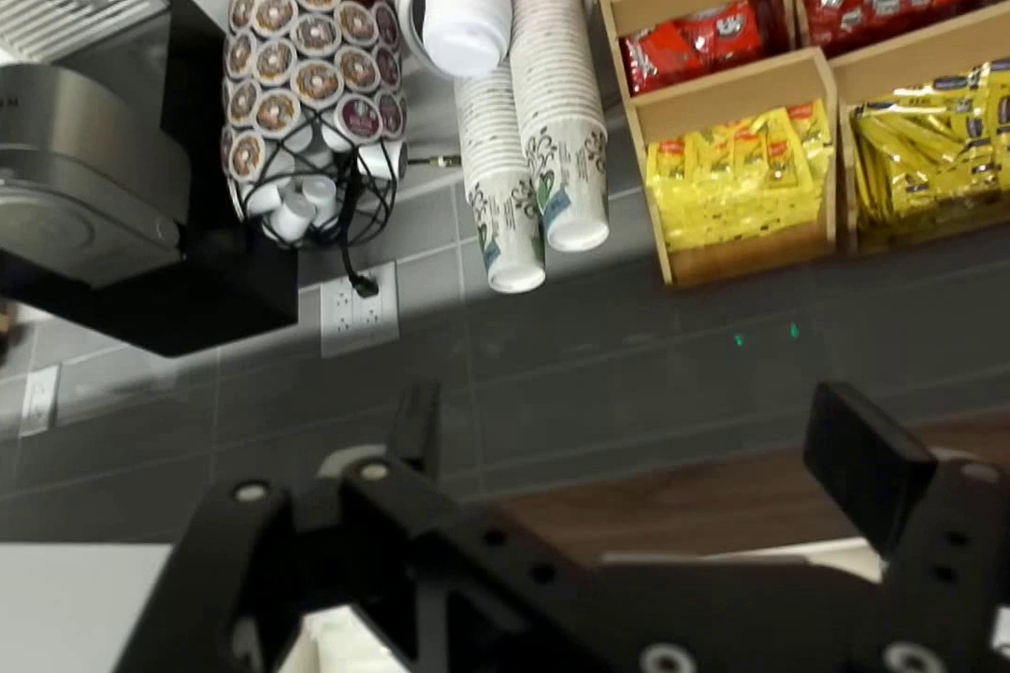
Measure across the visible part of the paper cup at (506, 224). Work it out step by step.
Physical span ≈ 12.5 cm
Opposite edges: (495, 174), (522, 292)
Span in pixels = √((522 - 495)² + (292 - 174)²) = 121 px
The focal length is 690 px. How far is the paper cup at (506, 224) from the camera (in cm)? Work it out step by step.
Distance from the camera = focal length · physical span / span in pixels = 690 · 12.5 / 121 = 71.3 cm
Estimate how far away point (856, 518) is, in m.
0.14
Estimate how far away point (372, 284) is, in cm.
91.8
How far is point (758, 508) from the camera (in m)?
0.39
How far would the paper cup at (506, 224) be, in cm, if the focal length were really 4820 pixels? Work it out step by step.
Distance from the camera = focal length · physical span / span in pixels = 4820 · 12.5 / 121 = 497.9 cm
